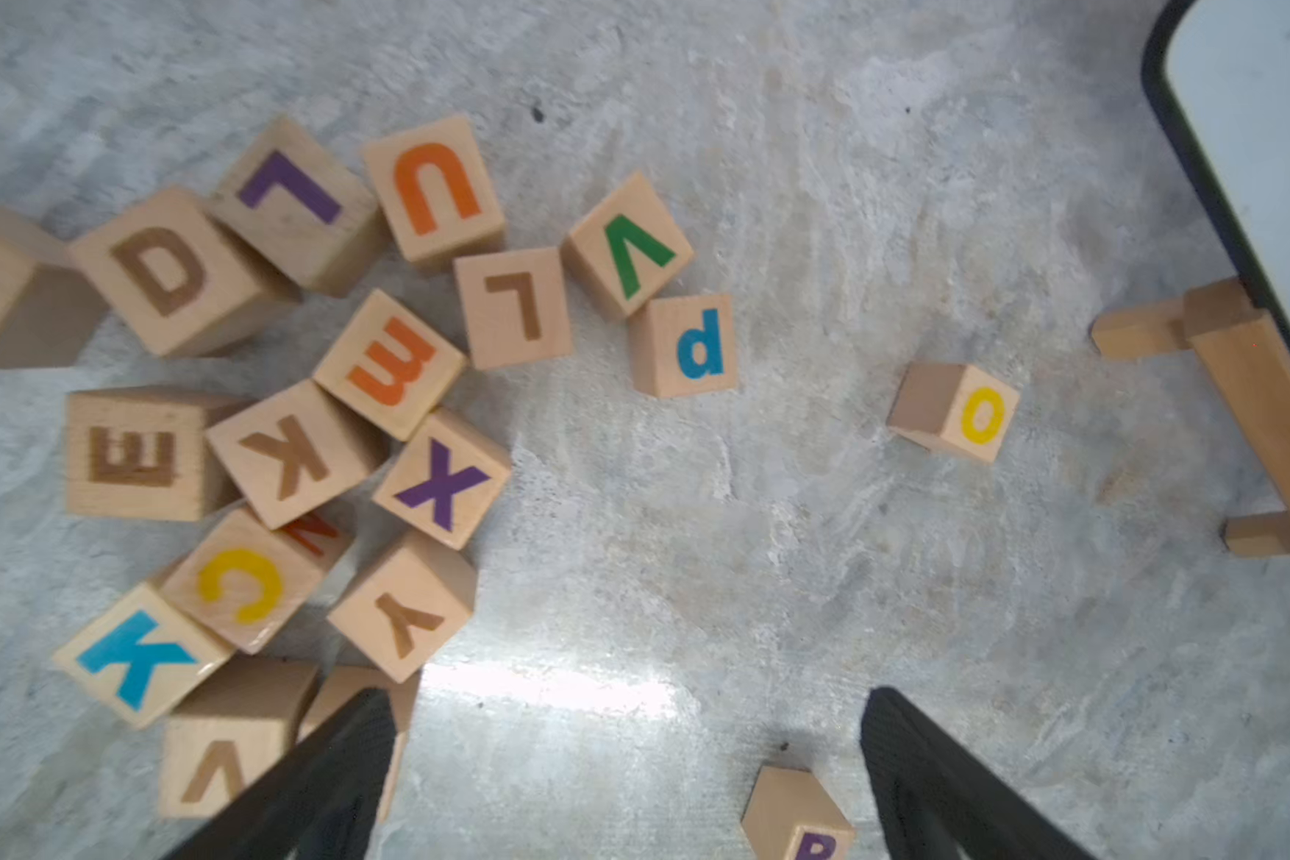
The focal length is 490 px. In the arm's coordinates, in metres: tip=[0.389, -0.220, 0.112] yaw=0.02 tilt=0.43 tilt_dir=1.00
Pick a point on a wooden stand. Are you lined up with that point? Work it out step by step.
Wooden stand: at (1216, 324)
Spot straight below the gripper: (566, 539)
Error right in the image ≈ 0.241 m
Error up in the image ≈ 0.076 m
Image right, in the arm's axes = (cos(yaw), sin(yaw)) = (cos(0.02), sin(0.02)) = (1.000, 0.020)
Image up, in the arm's axes = (-sin(yaw), cos(yaw)) = (-0.020, 1.000)
Move = error right × image right + error up × image up = 0.241 × (1.000, 0.020) + 0.076 × (-0.020, 1.000) = (0.239, 0.081) m
Goal = tip + move = (0.389, -0.220) + (0.239, 0.081) = (0.628, -0.139) m
Length of the move = √(0.239² + 0.081²) = 0.252 m
Lined up (within 0.02 m)? 0.252 ≥ 0.02, so no
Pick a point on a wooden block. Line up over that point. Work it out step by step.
Wooden block: at (182, 279)
Spot straight below the gripper: (566, 539)
Error right in the image ≈ -0.100 m
Error up in the image ≈ 0.082 m
Image right, in the arm's axes = (cos(yaw), sin(yaw)) = (cos(0.02), sin(0.02)) = (1.000, 0.020)
Image up, in the arm's axes = (-sin(yaw), cos(yaw)) = (-0.020, 1.000)
Move = error right × image right + error up × image up = -0.100 × (1.000, 0.020) + 0.082 × (-0.020, 1.000) = (-0.102, 0.080) m
Goal = tip + move = (0.389, -0.220) + (-0.102, 0.080) = (0.287, -0.140) m
Length of the move = √((-0.102)² + 0.080²) = 0.130 m
Lined up to begin with (within 0.02 m)? 0.130 ≥ 0.02, so no
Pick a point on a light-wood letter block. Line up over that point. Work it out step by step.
Light-wood letter block: at (957, 404)
Spot straight below the gripper: (566, 539)
Error right in the image ≈ 0.146 m
Error up in the image ≈ 0.047 m
Image right, in the arm's axes = (cos(yaw), sin(yaw)) = (cos(0.02), sin(0.02)) = (1.000, 0.020)
Image up, in the arm's axes = (-sin(yaw), cos(yaw)) = (-0.020, 1.000)
Move = error right × image right + error up × image up = 0.146 × (1.000, 0.020) + 0.047 × (-0.020, 1.000) = (0.145, 0.050) m
Goal = tip + move = (0.389, -0.220) + (0.145, 0.050) = (0.534, -0.170) m
Length of the move = √(0.145² + 0.050²) = 0.153 m
Lined up to begin with (within 0.02 m)? 0.153 ≥ 0.02, so no
